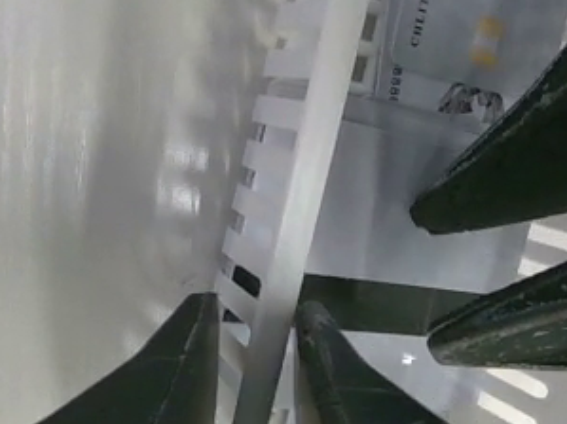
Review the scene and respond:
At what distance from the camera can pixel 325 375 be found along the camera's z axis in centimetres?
10.2

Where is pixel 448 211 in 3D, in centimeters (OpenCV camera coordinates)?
(3.6, 0.0, 16.7)

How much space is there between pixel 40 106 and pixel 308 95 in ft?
0.18

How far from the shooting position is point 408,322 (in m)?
0.18

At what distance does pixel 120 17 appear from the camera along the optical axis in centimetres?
14.6

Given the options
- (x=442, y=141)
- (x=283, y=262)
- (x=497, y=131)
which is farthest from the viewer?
(x=442, y=141)

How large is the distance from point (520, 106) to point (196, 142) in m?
0.07

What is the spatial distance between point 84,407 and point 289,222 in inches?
1.95

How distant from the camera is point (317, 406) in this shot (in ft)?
0.30

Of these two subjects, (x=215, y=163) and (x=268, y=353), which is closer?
(x=268, y=353)

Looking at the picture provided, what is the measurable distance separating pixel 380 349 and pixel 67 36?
0.329 feet

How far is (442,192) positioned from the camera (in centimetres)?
16.3

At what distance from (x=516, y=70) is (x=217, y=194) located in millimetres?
80

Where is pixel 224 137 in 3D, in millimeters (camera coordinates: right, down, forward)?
(-13, -16, 162)

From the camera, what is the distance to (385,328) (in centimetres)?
17.9

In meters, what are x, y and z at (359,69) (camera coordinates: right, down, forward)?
(0.016, -0.031, 0.163)

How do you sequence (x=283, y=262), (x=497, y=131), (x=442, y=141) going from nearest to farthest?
(x=283, y=262)
(x=497, y=131)
(x=442, y=141)

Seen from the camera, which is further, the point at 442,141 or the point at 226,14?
the point at 442,141

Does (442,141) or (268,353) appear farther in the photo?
(442,141)

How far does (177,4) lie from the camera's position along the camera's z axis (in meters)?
0.15

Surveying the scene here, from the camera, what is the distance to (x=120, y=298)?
158 mm

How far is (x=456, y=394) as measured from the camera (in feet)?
0.64

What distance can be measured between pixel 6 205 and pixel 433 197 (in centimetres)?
9.1
